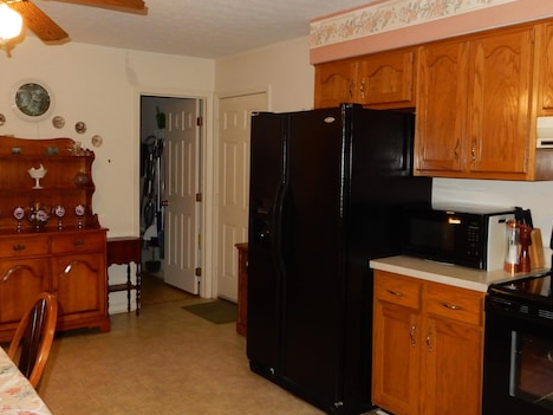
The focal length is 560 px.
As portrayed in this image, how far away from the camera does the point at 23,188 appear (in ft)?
14.5

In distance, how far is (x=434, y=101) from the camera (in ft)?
10.1

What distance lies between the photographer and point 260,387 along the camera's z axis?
352 centimetres

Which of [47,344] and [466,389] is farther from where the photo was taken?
[466,389]

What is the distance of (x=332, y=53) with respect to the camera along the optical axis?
12.1 feet

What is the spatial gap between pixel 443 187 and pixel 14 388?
2603 millimetres

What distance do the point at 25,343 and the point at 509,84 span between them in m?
2.44

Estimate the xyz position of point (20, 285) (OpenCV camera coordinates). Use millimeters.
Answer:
(-1893, 576, 4107)

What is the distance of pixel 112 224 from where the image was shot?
5.02 metres

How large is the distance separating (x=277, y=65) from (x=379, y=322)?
2.47 meters

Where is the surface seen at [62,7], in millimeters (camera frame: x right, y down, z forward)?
(-1392, -1295, 3566)

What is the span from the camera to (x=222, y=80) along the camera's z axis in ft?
17.6

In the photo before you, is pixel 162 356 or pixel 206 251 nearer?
pixel 162 356

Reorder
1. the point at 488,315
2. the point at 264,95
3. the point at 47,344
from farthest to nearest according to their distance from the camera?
the point at 264,95
the point at 488,315
the point at 47,344

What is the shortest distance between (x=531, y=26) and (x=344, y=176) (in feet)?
3.73

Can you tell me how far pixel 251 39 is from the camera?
4479mm

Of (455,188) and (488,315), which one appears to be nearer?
(488,315)

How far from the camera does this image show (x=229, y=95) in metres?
5.26

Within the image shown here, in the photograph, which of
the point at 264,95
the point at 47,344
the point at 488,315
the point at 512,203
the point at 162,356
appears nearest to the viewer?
the point at 47,344

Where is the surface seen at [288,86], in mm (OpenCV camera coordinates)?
(100, -987, 4544)

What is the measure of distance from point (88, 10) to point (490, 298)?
9.76 ft

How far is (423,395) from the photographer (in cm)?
287

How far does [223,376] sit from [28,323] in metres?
1.83
